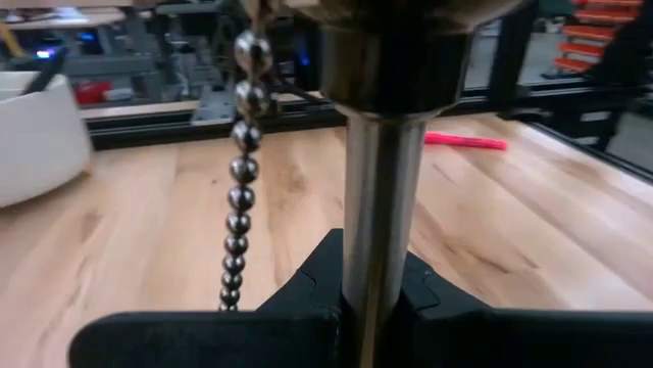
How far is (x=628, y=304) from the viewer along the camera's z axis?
0.687ft

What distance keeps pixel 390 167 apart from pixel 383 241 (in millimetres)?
14

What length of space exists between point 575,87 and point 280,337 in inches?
26.27

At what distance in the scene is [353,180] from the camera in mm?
60

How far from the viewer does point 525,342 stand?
3.6 centimetres

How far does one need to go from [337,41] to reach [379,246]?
35 millimetres

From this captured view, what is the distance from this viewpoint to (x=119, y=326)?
0.03m

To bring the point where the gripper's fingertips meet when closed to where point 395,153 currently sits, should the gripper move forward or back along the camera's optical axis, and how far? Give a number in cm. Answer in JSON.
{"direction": "back", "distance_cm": 5.5}

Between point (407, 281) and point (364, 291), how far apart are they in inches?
0.45

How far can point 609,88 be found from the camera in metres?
0.54

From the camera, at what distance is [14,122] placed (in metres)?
0.25

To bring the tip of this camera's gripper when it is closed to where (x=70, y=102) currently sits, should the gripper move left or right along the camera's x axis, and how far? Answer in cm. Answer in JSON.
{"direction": "left", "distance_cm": 24.7}

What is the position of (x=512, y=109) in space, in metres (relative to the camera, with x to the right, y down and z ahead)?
(0.271, -0.112, 0.485)

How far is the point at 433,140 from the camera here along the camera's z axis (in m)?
0.40

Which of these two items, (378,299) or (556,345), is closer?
(556,345)

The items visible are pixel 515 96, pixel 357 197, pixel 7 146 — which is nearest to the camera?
pixel 357 197

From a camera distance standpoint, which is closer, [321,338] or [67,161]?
[321,338]

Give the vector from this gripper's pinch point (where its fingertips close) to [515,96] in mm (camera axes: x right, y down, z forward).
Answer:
(266, -151, 375)

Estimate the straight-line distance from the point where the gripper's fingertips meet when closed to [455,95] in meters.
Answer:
0.07

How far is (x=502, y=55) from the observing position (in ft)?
1.51

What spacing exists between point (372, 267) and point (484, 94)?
1.661 feet

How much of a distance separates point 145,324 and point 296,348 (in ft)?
0.05

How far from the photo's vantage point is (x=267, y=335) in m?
0.04

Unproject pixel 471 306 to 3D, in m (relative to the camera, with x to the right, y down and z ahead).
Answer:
(0.027, 0.022, 0.061)

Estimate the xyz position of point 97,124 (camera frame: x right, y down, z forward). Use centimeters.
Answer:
(-29.4, -7.8, 41.5)

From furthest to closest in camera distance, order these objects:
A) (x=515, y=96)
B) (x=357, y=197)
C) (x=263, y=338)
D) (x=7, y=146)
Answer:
(x=515, y=96), (x=7, y=146), (x=357, y=197), (x=263, y=338)

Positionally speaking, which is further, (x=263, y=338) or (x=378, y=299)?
(x=378, y=299)
